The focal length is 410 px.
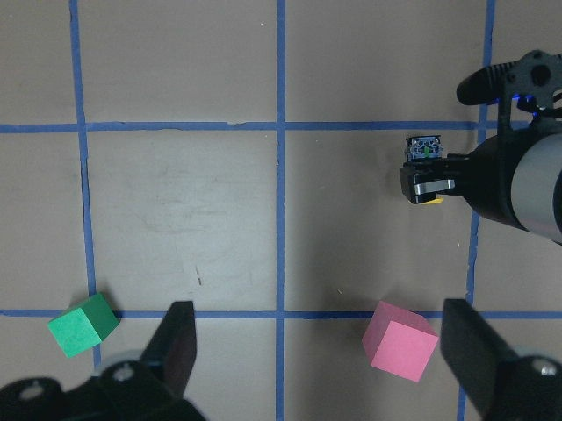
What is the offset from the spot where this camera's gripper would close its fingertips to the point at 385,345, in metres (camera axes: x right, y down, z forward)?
(0.097, 0.114, 0.302)

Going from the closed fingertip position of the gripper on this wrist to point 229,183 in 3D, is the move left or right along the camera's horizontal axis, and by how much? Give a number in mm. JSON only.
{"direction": "left", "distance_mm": 82}

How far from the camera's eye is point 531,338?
52.2 centimetres

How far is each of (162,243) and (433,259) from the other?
334mm

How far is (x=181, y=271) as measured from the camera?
0.512 m

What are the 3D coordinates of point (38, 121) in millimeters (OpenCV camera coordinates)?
(-296, -104, 485)

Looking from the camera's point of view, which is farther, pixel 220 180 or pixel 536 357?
pixel 220 180

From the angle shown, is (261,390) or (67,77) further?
(261,390)

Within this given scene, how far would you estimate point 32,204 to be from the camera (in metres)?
0.500

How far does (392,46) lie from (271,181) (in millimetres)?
210

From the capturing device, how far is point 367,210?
49.9cm

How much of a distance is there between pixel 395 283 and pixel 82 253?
1.281 feet

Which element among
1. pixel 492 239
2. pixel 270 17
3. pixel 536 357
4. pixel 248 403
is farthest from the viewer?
pixel 248 403

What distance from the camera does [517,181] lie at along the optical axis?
0.896ft

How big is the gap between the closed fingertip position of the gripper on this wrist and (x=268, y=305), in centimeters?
37.0

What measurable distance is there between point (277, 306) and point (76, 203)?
0.277 m

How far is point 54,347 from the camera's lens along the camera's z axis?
528 mm

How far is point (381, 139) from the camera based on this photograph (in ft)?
1.596

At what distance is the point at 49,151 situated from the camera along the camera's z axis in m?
0.490

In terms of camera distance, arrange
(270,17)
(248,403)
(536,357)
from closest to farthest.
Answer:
(536,357) → (270,17) → (248,403)

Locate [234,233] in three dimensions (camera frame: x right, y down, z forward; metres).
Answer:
(-0.065, 0.030, 0.504)

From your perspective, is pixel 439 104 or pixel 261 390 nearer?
pixel 439 104

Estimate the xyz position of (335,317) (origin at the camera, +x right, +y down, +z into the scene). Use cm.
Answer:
(6.0, 13.8, 51.9)

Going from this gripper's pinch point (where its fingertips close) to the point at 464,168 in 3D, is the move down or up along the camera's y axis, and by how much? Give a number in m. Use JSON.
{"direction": "up", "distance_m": 0.072}

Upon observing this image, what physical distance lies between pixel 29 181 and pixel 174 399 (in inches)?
20.10

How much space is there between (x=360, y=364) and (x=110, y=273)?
338 mm

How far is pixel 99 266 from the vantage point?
51.1 centimetres
